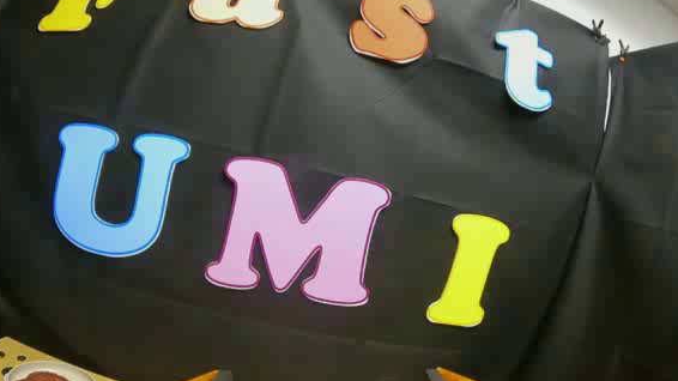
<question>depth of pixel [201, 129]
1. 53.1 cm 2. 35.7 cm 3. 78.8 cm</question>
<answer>3.</answer>
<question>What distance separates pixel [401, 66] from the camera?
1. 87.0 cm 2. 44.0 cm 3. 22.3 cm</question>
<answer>1.</answer>
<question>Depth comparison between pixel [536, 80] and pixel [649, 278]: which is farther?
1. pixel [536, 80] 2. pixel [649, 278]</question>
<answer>1.</answer>
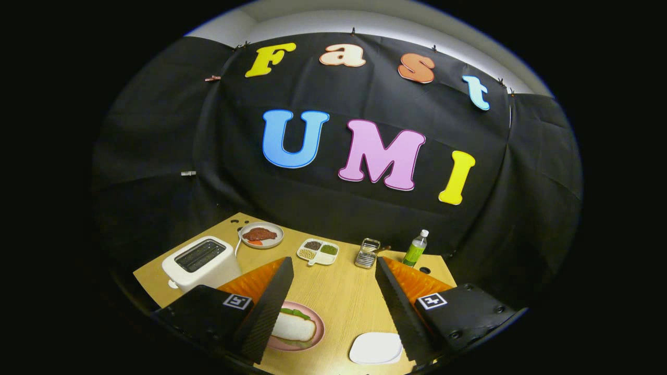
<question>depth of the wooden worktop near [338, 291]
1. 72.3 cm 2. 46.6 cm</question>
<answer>2.</answer>
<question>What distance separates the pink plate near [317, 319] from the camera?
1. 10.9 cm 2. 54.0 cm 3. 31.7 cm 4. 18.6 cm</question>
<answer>3.</answer>
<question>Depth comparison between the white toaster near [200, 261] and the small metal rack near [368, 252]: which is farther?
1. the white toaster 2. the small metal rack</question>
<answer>2.</answer>
